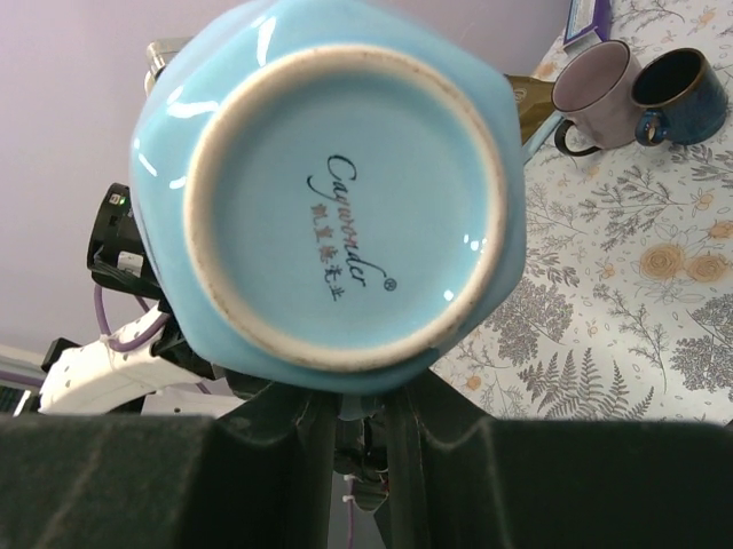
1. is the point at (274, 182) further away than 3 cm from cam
yes
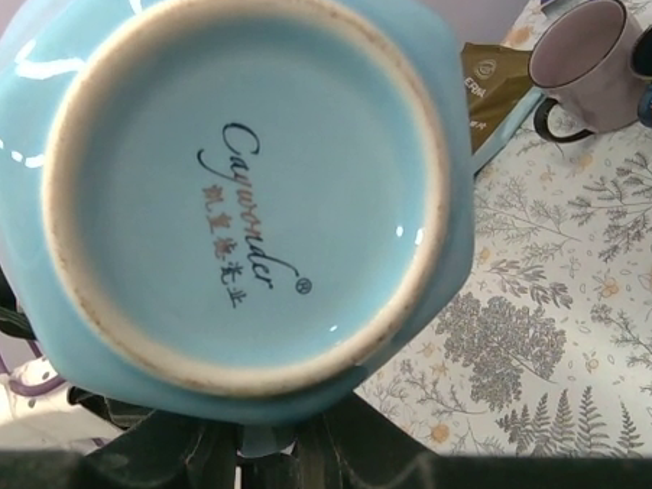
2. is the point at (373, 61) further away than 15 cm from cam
no
